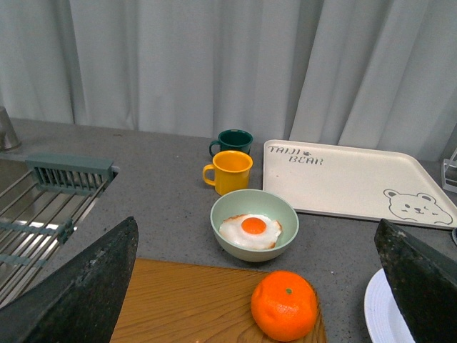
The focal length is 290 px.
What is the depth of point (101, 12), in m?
0.627
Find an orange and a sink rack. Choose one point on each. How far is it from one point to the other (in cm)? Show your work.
Orange: pixel (283, 299), depth ~ 31.0 cm
Sink rack: pixel (45, 204), depth ~ 61.3 cm
Offset across the image ~ 46.3 cm
Depth offset = 61.3 - 31.0 = 30.3 cm
Distance = sqrt(offset across the image**2 + depth offset**2) = sqrt(46.3**2 + 30.3**2) = 55.3 cm
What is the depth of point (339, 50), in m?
0.609
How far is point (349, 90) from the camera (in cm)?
66.9
